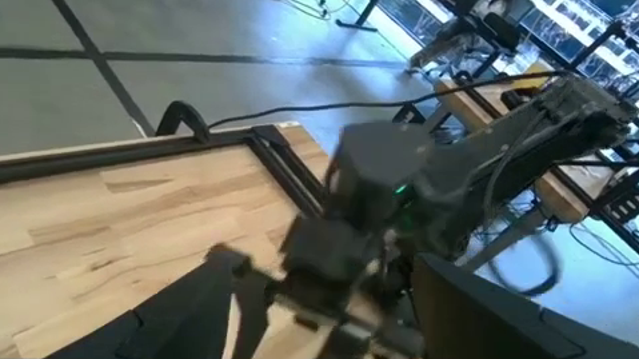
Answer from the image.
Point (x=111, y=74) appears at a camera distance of 2.16 m.
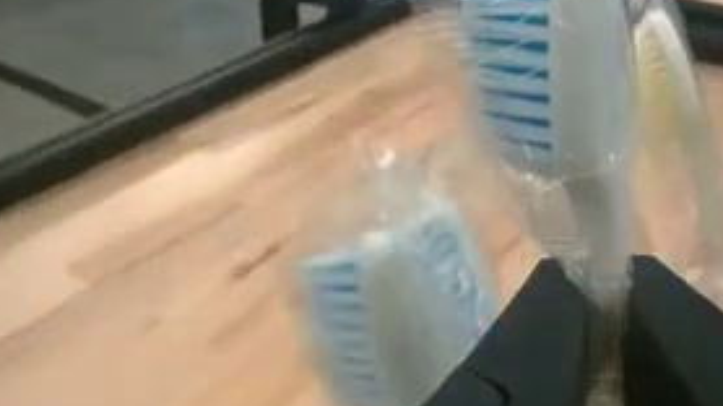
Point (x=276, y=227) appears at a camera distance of 0.46 m.
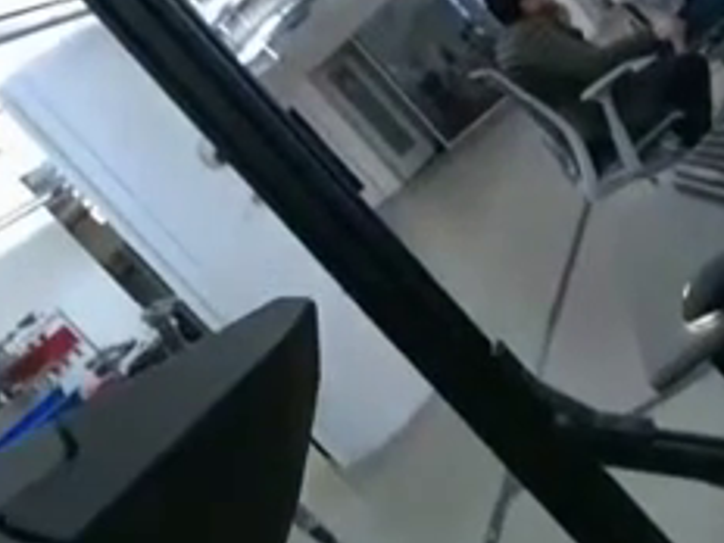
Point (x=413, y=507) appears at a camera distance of 4.00 m.
